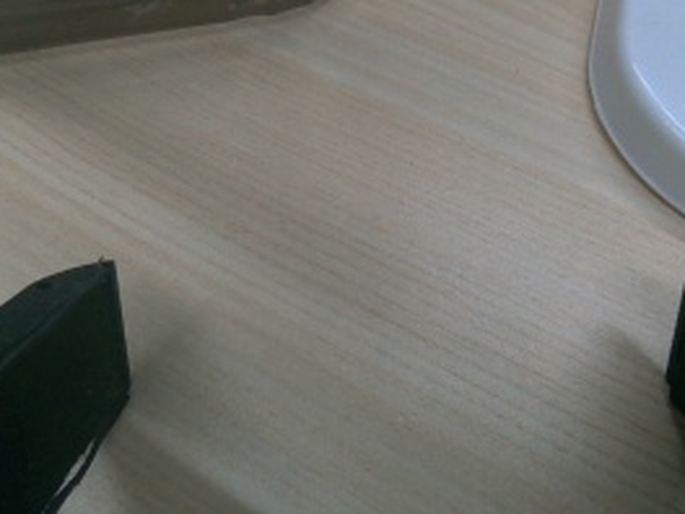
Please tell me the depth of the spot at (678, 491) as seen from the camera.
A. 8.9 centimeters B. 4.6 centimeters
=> A
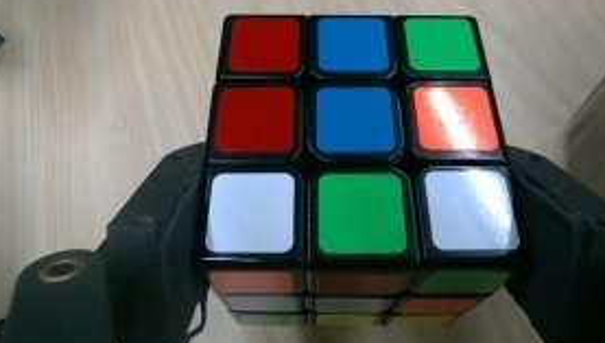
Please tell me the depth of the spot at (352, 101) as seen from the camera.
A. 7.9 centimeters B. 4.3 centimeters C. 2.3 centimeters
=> A
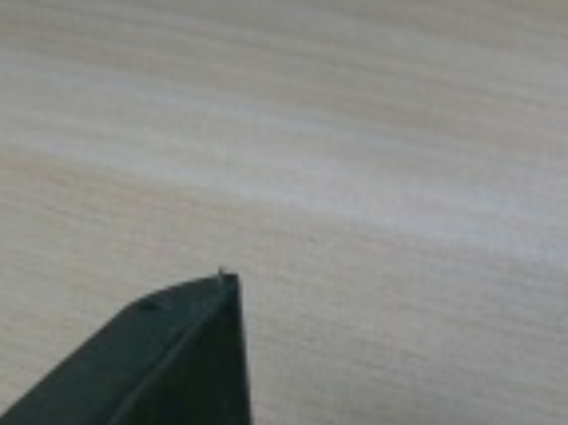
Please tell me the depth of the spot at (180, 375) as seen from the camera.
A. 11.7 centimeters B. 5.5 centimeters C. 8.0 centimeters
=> C
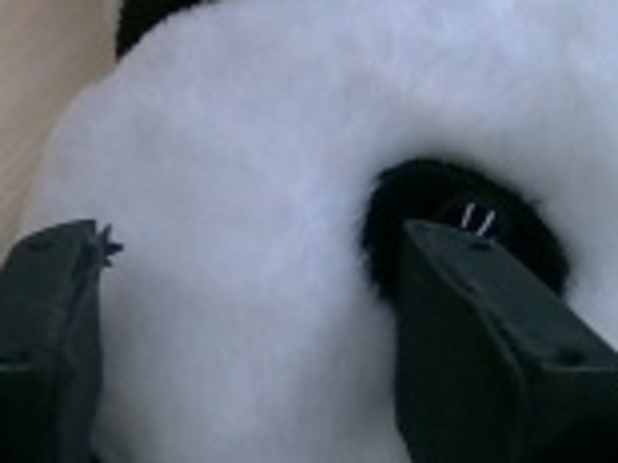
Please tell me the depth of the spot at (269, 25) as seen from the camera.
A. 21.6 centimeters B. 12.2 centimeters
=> B
